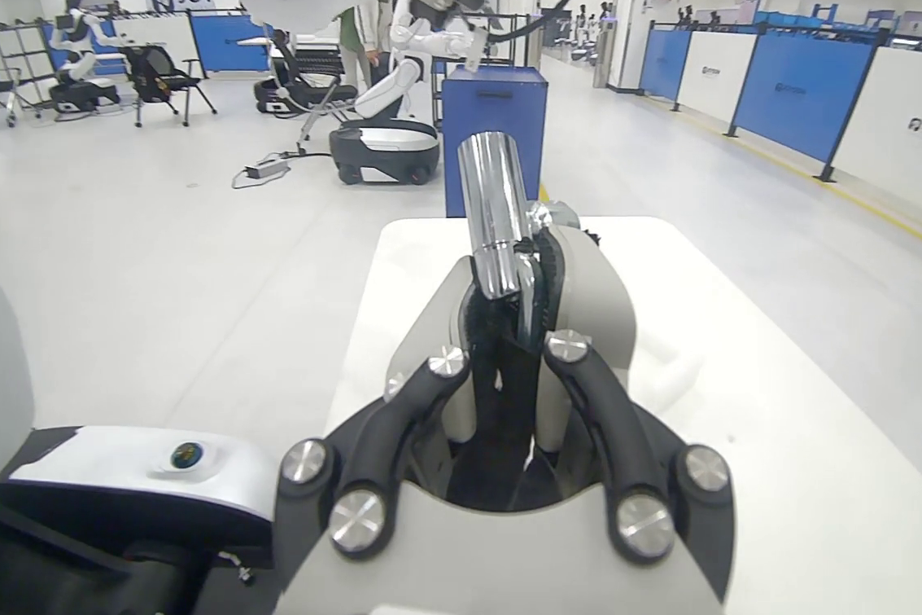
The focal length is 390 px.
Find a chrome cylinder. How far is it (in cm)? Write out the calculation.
Position in the image: (489, 164)
Opposite edges: (484, 132), (510, 294)
Size in pixels = √((510 - 484)² + (294 - 132)²) = 164 px
Actual size ≈ 5.0 cm
Depth = focal length × actual size / size in pixels = 390 × 5.0 / 164 = 11.9 cm
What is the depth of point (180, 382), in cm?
130.1
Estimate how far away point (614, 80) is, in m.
5.834
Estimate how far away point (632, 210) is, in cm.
257.7
